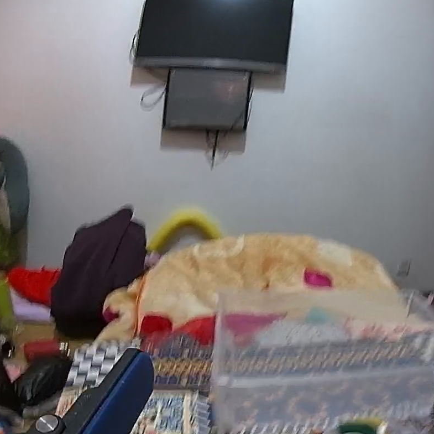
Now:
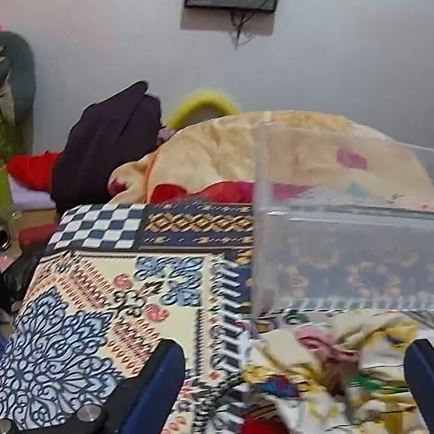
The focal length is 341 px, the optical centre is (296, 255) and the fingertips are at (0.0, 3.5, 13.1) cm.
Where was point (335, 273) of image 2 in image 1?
[280, 403]
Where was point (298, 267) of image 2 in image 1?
[251, 402]
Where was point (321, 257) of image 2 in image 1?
[271, 392]
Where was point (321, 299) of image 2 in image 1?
[266, 424]
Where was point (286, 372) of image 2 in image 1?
out of view
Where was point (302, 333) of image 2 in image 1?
out of view
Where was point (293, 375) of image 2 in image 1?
out of view
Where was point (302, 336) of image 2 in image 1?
out of view
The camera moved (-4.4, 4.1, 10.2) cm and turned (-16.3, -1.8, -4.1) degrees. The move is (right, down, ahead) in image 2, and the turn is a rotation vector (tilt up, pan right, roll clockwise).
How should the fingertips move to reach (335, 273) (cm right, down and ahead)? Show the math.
Match in image 1: (280, 403)
Lens distortion: too large to triangulate
Depth ≈ 19.8 cm
Right of the camera = (x − centre x) × depth / focal length = (335 − 296) × 19.8 / 341 = 2.3 cm
Down from the camera = (y − centre y) × depth / focal length = (273 − 255) × 19.8 / 341 = 1.0 cm
From the fingertips = (right, down, depth) − fingertips = (2.3, 1.0, 19.8) − (0.0, 3.5, 13.1) = (2.3, -2.5, 6.7) cm
Would closing now pinch that exact spot? no
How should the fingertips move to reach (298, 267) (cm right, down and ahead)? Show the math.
Match in image 1: (251, 402)
Lens distortion: too large to triangulate
Depth ≈ 19.0 cm
Right of the camera = (x − centre x) × depth / focal length = (298 − 296) × 19.0 / 341 = 0.1 cm
Down from the camera = (y − centre y) × depth / focal length = (267 − 255) × 19.0 / 341 = 0.7 cm
From the fingertips = (right, down, depth) − fingertips = (0.1, 0.7, 19.0) − (0.0, 3.5, 13.1) = (0.1, -2.8, 5.9) cm
Would closing now pinch that exact spot? no
